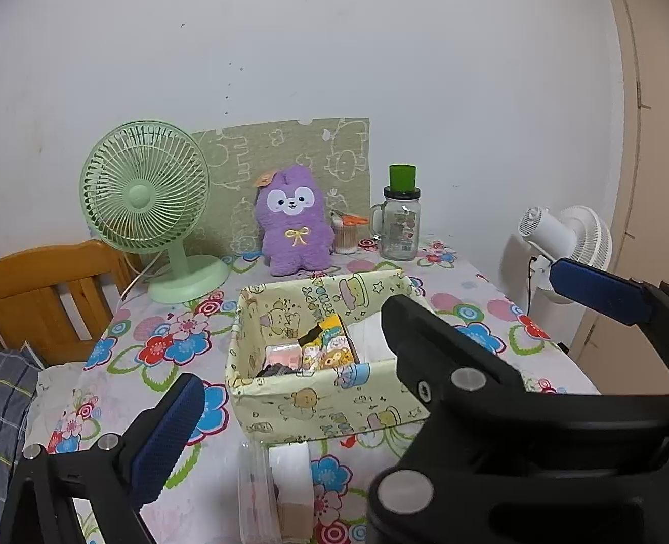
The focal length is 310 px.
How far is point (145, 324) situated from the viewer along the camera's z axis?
0.454 metres

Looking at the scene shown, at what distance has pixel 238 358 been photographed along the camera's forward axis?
0.257m

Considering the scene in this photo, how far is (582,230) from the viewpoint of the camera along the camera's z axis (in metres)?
0.633

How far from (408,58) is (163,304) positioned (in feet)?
2.400

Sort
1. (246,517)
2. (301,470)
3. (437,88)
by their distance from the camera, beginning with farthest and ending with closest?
1. (437,88)
2. (301,470)
3. (246,517)

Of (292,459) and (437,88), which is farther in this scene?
(437,88)

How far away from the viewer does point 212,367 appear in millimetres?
369

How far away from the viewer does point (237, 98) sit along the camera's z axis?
0.549m

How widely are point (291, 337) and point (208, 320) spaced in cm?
17.0

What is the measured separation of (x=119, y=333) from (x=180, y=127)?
42.6cm

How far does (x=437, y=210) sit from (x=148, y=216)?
2.133 feet

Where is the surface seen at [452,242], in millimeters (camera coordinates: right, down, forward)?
(321, -83, 808)

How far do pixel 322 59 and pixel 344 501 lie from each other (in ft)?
2.387

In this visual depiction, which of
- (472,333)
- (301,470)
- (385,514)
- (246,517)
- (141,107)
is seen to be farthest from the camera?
(141,107)

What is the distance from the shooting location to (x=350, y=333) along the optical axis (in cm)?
31.5

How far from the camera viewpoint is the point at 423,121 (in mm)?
650

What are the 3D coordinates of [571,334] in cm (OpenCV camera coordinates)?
(115.9, 28.4, 117.2)

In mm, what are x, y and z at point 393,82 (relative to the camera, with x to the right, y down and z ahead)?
(133, -426, 597)

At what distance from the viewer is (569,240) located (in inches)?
25.58

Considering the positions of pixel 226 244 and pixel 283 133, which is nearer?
pixel 283 133

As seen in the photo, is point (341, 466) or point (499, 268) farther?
point (499, 268)

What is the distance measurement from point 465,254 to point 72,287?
1079 millimetres

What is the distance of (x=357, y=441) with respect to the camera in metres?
0.272
